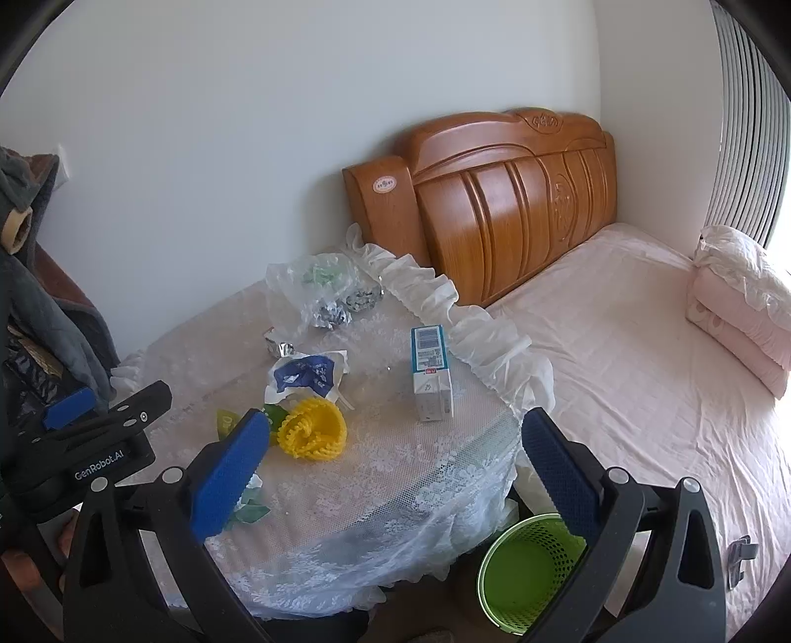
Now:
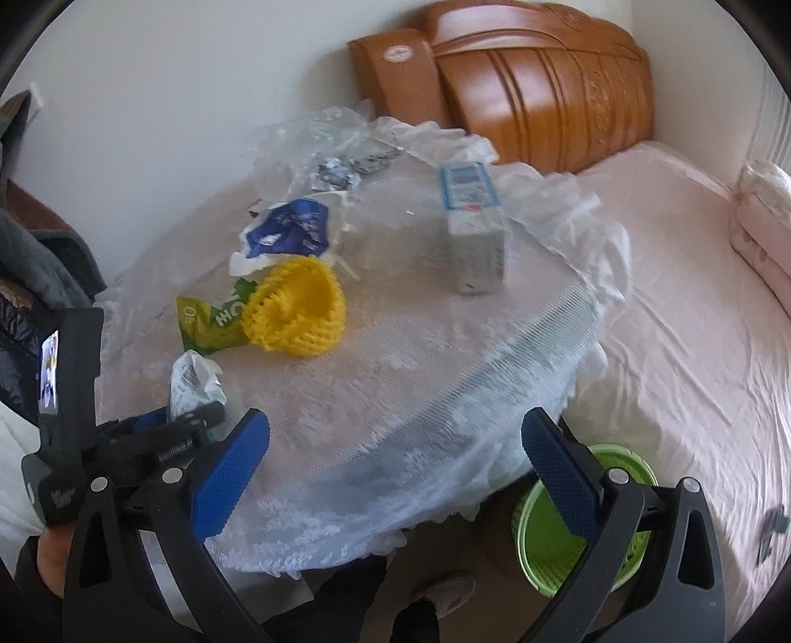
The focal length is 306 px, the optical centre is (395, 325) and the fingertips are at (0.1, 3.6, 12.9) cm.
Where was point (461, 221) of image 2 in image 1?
[421, 383]
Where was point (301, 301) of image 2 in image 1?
[318, 427]
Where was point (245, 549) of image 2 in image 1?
[271, 588]
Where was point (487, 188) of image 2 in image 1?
[442, 352]
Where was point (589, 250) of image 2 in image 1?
[516, 385]
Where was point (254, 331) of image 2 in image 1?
[287, 445]
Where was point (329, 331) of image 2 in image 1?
[337, 447]
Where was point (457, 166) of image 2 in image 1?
[424, 327]
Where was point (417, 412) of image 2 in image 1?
[393, 497]
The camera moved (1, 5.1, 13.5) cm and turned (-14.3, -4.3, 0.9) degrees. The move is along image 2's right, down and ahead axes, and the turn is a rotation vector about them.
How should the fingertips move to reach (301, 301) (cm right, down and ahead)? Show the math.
Same point in image 1: (318, 427)
Lens distortion: too large to triangulate
Estimated depth ~ 22.0 cm
Right of the camera ~ -7.0 cm
Down from the camera ~ -1.8 cm
Offset = (right, down, depth) - fingertips = (-7.0, -1.8, 22.0) - (0.1, 3.6, 12.9) = (-7.1, -5.4, 9.1) cm
If I closed now, would that point be between the fingertips? no
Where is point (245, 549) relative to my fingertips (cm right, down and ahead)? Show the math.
Same point in image 1: (271, 588)
Lens distortion: too large to triangulate
Estimated depth ~ 20.4 cm
Right of the camera ~ -14.2 cm
Down from the camera ~ 21.1 cm
Offset = (right, down, depth) - fingertips = (-14.2, 21.1, 20.4) - (0.1, 3.6, 12.9) = (-14.3, 17.5, 7.5) cm
If I closed now, would that point be between the fingertips? no
